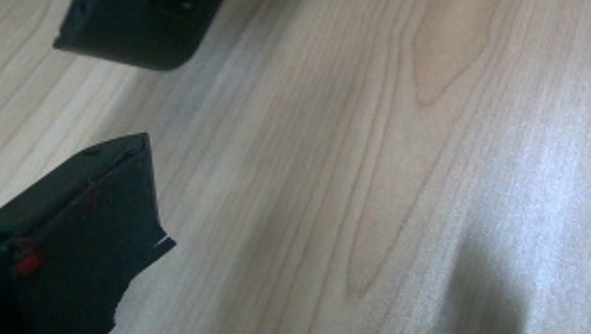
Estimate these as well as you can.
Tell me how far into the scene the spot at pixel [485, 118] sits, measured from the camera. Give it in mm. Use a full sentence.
The spot at pixel [485, 118] appears at a camera distance of 135 mm.
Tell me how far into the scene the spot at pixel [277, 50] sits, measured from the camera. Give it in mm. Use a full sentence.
The spot at pixel [277, 50] appears at a camera distance of 149 mm.
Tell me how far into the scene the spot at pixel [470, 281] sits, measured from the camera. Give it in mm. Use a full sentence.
The spot at pixel [470, 281] appears at a camera distance of 119 mm.
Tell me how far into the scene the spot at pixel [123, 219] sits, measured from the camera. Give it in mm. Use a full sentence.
The spot at pixel [123, 219] appears at a camera distance of 77 mm.
